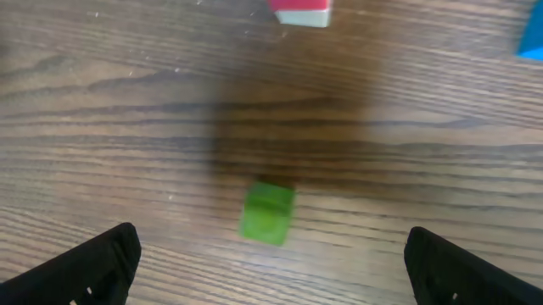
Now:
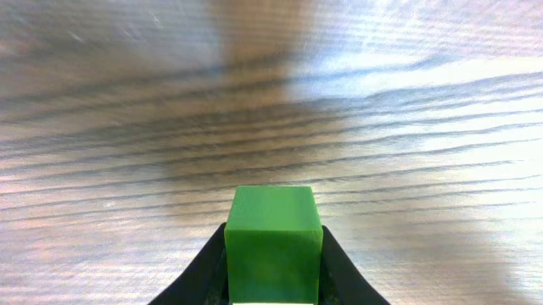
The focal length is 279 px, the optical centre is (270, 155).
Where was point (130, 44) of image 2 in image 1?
[211, 79]
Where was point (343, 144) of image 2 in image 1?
[369, 184]
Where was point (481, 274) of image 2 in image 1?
out of view
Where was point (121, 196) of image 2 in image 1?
[180, 192]
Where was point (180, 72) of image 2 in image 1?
[243, 104]
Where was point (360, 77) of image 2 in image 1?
[391, 128]
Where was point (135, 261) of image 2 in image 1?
[179, 248]
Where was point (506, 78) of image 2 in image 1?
[542, 149]
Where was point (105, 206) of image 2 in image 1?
[167, 198]
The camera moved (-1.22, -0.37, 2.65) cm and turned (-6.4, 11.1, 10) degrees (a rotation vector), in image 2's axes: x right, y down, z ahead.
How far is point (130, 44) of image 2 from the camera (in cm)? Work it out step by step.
Same point in image 1: (211, 79)
Lens distortion: small
With the camera's turn undone = (211, 79) rotated by (6.4, -11.1, -10) degrees = (131, 56)
Disparity in y = 56 − 44 = 12 px
Pixels from centre = 56 − 155 = -99 px
Depth = (focal length × move down − pixels from centre × move ahead) / disparity = (279 × (-0.37) − (-99) × 2.65) / 12 = (-103.23 − (-262.35)) / 12 = 159.12 / 12 = 13.3 cm
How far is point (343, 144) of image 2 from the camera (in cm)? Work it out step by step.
Same point in image 1: (369, 184)
Lens distortion: small
With the camera's turn undone = (369, 184) rotated by (6.4, -11.1, -10) degrees = (312, 140)
Disparity in x = 312 − 343 = -31 px
Pixels from centre = 312 − 270 = 42 px
Depth = (focal length × move right − pixels from centre × move ahead) / disparity = (279 × (-1.22) − 42 × 2.65) / (-31) = (-340.38 − 111.3) / (-31) = -451.68 / (-31) = 14.6 cm
